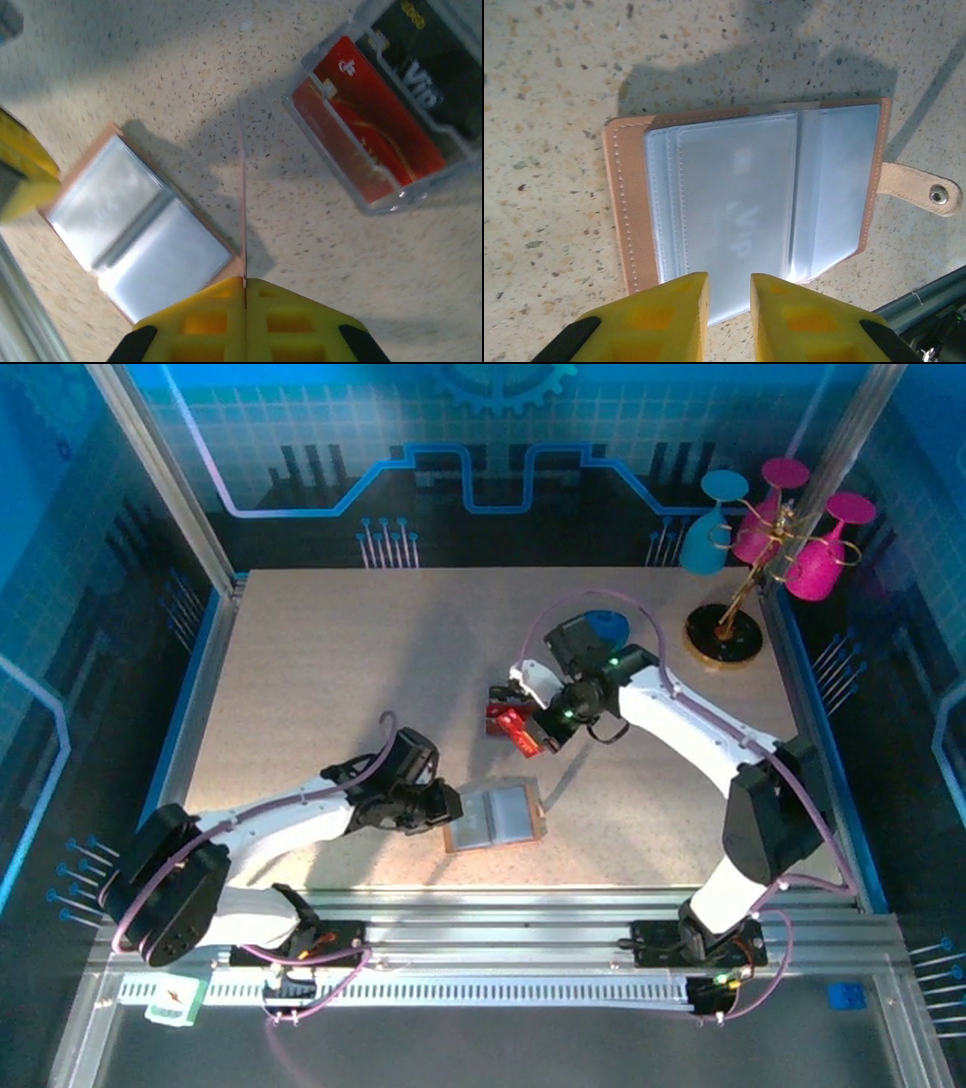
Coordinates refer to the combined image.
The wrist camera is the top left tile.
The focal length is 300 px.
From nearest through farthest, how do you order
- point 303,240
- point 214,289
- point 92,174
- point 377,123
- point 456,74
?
point 214,289 → point 456,74 → point 377,123 → point 303,240 → point 92,174

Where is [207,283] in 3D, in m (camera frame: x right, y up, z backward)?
(-0.026, -0.074, -0.217)

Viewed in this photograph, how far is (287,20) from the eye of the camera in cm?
21.8

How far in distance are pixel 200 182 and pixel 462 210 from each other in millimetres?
182

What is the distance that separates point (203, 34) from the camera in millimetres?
231

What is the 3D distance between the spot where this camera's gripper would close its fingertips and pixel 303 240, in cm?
12.7

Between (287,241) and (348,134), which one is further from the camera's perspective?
(287,241)

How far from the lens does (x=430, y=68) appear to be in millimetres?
151

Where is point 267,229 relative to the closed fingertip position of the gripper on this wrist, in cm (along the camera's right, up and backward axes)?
(1.7, 0.1, -12.5)

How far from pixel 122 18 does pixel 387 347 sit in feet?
1.062

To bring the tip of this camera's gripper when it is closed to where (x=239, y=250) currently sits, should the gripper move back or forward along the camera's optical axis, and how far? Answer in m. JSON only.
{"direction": "forward", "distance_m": 0.129}

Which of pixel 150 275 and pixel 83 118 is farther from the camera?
pixel 83 118

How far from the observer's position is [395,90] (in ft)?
0.526

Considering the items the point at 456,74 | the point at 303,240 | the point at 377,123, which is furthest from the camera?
the point at 303,240

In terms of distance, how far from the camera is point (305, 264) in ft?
0.696

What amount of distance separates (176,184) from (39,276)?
15.2cm

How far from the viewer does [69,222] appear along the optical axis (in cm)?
23.9

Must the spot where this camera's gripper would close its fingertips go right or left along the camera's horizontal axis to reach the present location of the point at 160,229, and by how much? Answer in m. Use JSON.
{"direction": "left", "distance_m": 0.063}

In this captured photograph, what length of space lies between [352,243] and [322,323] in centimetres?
15.5

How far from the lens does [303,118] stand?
210mm

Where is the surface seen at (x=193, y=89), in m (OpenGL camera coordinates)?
(-0.039, 0.074, -0.232)

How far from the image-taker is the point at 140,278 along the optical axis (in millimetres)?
225

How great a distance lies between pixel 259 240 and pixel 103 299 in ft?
0.465

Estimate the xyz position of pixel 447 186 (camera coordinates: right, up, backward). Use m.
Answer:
(0.136, -0.002, -0.194)

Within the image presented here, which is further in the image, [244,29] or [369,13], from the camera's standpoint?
[244,29]

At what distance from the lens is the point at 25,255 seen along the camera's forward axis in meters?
0.261

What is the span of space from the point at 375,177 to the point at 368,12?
0.095m
